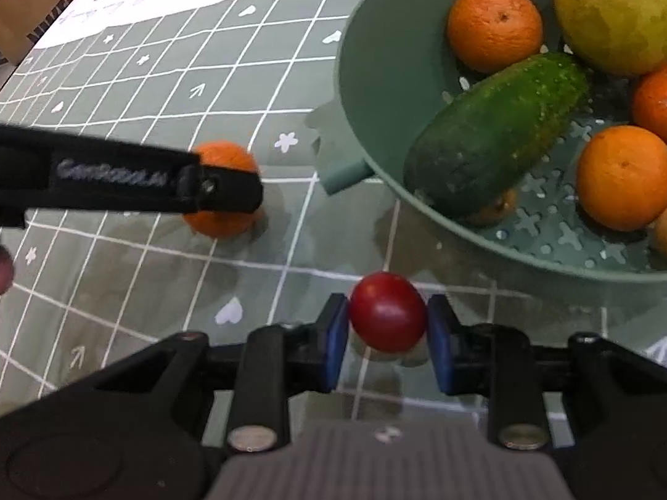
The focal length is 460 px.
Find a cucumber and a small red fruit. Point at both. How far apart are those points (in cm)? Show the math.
Cucumber: at (495, 129), depth ≈ 13.4 cm
Small red fruit: at (386, 310), depth ≈ 13.8 cm
Gap across the image ≈ 6.3 cm
Depth gap = 13.8 - 13.4 = 0.4 cm
Distance = √(gap across the image² + depth gap²) = √(6.3² + 0.4²) = 6.3 cm
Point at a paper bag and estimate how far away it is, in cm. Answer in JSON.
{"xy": [26, 1], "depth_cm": 127.8}
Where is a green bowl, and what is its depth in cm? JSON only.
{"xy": [400, 74], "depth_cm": 20.1}
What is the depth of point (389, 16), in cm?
19.4
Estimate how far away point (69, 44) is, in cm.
45.0
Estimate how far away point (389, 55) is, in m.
0.194
